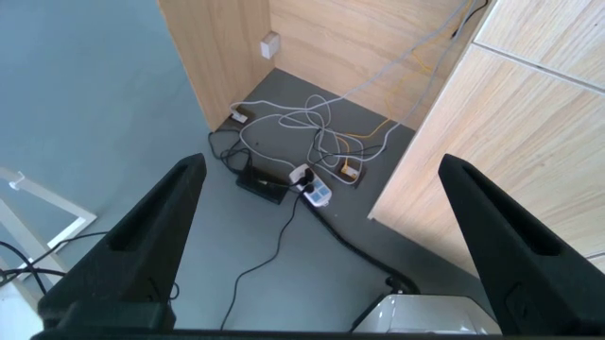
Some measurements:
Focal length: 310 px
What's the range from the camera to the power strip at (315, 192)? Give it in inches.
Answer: 42.7 inches.
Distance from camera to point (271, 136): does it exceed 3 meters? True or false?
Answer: False.
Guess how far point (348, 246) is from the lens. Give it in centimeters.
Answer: 101.3 centimeters.
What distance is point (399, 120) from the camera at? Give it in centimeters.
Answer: 120.3 centimeters.
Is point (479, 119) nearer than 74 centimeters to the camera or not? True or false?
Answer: True.
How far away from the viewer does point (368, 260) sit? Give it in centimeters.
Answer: 99.8 centimeters.
